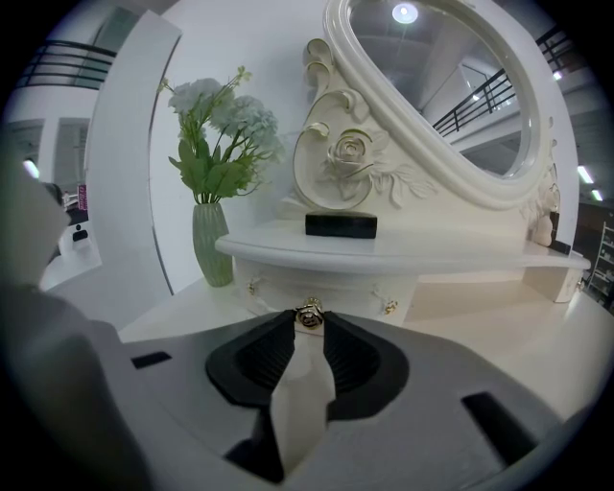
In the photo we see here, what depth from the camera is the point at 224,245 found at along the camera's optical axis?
0.115 m

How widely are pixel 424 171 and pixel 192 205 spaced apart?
528 mm

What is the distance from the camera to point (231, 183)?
173 mm

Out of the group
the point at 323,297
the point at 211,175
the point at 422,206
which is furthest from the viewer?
the point at 422,206

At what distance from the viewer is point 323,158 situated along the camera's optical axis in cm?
19.4

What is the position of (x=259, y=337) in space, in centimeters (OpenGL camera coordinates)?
(-2.7, -5.3, -6.9)

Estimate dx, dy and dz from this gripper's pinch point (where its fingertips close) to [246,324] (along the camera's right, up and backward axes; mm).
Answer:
(-34, -2, 24)

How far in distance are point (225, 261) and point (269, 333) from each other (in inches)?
6.09

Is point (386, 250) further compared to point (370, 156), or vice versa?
point (370, 156)

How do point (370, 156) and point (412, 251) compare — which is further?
point (370, 156)

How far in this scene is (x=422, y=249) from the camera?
0.309 ft

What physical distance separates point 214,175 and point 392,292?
0.753 ft

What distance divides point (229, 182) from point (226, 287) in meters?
0.155

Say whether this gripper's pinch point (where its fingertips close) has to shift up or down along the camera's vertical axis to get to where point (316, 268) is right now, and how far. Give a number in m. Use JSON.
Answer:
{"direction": "up", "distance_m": 0.036}

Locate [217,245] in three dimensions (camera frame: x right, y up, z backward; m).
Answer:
(-0.084, -0.004, -0.121)

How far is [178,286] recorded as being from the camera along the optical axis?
0.485 meters

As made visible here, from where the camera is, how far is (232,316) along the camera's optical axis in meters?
0.151

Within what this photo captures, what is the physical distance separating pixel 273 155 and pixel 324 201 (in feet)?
0.314

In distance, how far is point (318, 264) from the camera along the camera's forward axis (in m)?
0.088

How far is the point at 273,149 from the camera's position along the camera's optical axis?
6.48 inches

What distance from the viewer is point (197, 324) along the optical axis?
133 mm

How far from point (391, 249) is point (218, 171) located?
0.666 ft

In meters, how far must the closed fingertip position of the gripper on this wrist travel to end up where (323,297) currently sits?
0.025

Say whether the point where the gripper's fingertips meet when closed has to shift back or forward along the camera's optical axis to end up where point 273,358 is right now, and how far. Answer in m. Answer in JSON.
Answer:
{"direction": "back", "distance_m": 0.030}

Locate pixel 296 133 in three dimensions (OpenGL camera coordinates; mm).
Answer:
(-22, 205, -238)

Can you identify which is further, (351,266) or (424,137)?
(424,137)

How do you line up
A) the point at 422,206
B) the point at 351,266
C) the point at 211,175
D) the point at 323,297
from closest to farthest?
the point at 351,266
the point at 323,297
the point at 211,175
the point at 422,206
